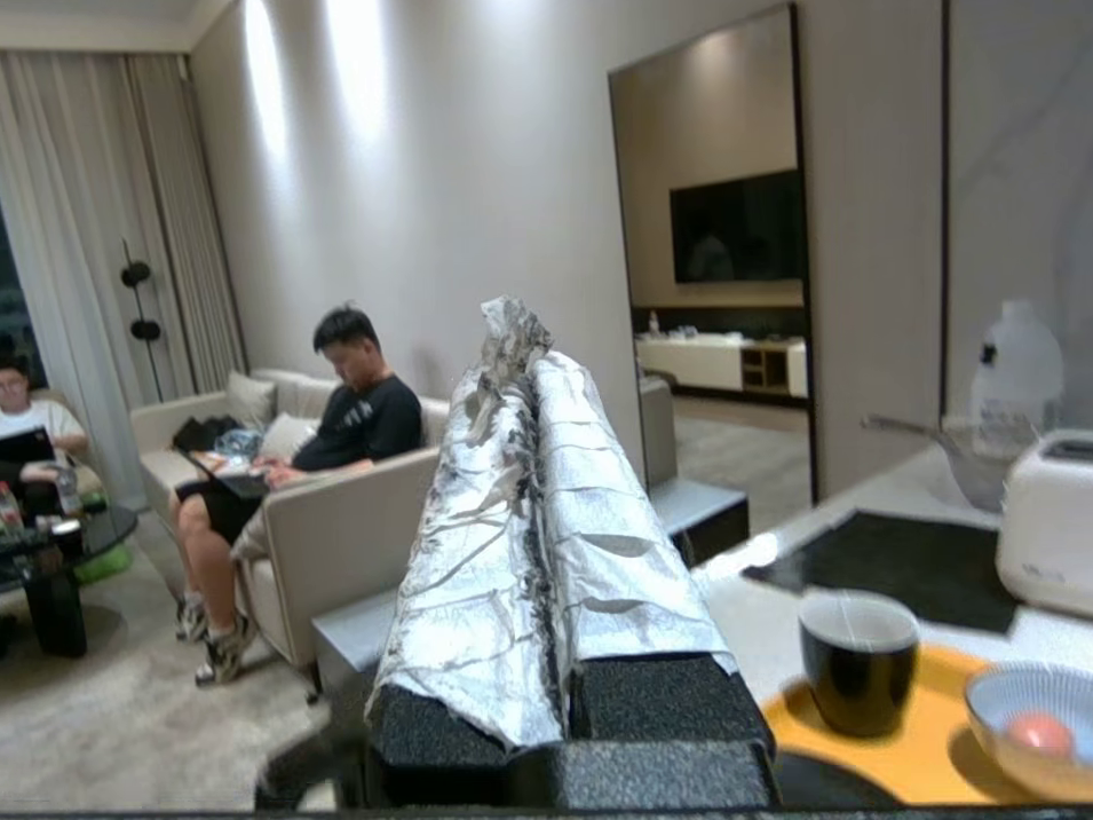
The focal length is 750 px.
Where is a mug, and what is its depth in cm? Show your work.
Location: (858, 661)
Endpoints: (858, 590), (858, 738)
Size in pixels = 738 - 590 = 148 px
Physical size: about 12.3 cm
Distance from the camera = focal length * physical size / size in pixels = 750 * 12.3 / 148 = 62.3 cm
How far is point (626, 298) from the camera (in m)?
1.91
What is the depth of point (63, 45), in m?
3.86
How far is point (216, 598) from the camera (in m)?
2.52
